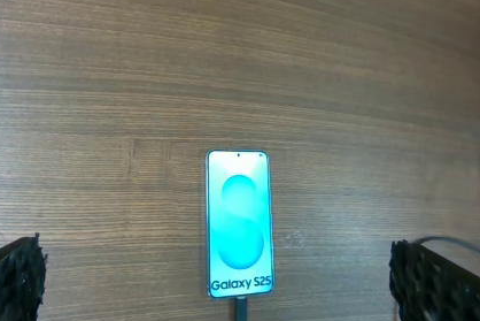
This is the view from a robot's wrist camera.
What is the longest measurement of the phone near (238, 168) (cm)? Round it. 14 centimeters
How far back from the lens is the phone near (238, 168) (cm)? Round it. 39 centimeters
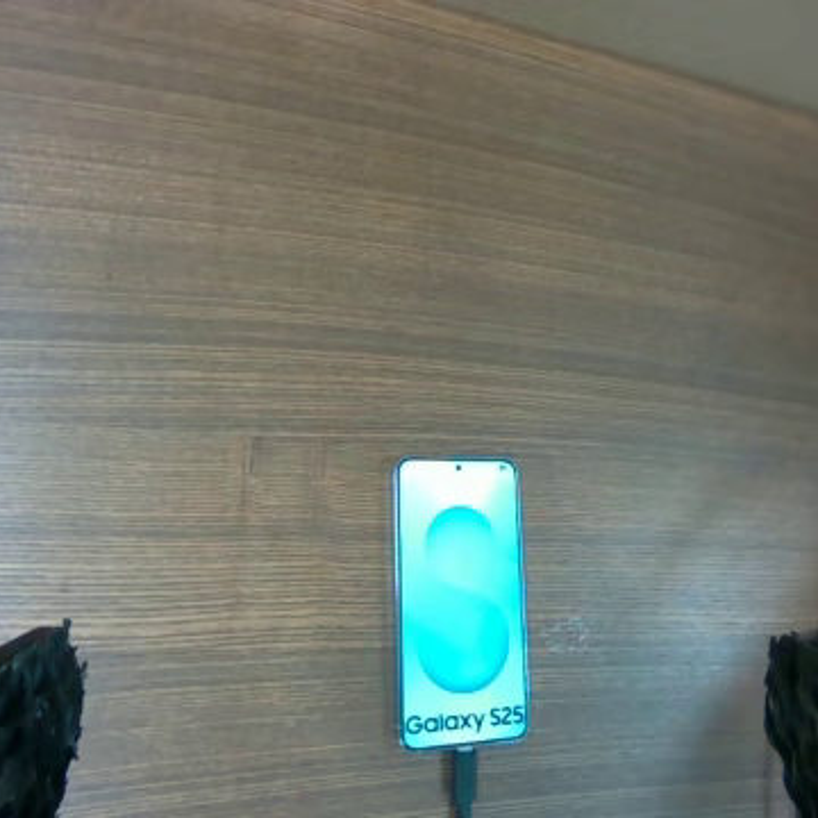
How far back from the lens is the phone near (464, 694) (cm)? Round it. 37 centimeters
